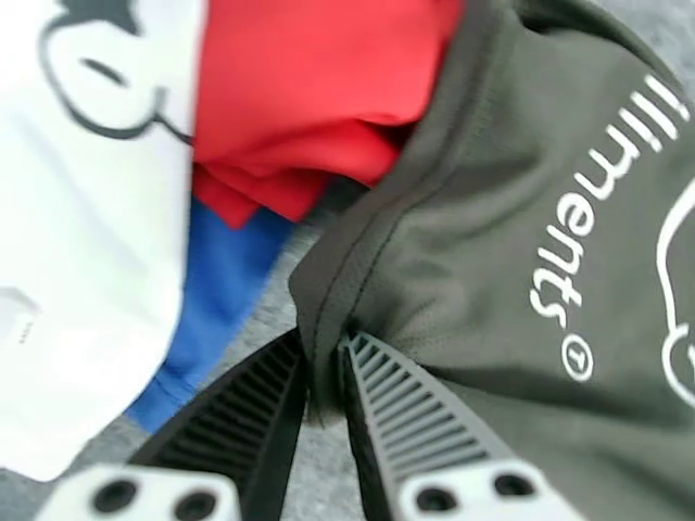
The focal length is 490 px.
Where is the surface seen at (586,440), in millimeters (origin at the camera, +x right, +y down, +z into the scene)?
(78, 58, 156)

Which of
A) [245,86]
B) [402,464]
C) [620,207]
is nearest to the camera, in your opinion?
[402,464]

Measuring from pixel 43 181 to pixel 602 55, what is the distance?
15.5cm

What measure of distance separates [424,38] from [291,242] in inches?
2.82

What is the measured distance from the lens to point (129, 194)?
0.12 meters

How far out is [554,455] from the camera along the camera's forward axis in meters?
0.15

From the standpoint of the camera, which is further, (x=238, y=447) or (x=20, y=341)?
(x=20, y=341)

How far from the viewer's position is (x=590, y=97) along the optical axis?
144mm

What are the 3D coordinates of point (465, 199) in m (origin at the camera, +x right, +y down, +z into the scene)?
(0.034, -0.015, 0.132)

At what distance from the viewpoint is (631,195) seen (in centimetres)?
15.3

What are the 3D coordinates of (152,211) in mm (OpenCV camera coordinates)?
(-48, -11, 127)

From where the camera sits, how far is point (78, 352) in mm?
140

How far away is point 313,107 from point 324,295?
4.6cm

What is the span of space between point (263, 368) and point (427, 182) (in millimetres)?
63

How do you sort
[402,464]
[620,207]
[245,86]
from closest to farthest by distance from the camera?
1. [402,464]
2. [245,86]
3. [620,207]

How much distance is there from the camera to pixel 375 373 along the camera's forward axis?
0.11 meters

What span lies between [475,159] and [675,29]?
0.10 metres

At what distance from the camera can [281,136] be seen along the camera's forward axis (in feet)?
0.41

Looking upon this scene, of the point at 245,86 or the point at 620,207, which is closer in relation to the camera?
the point at 245,86

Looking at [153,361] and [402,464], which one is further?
[153,361]

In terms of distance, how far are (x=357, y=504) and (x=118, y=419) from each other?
82 mm

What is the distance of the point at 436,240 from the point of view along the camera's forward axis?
0.434 feet

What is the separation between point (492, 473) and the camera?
7.5cm
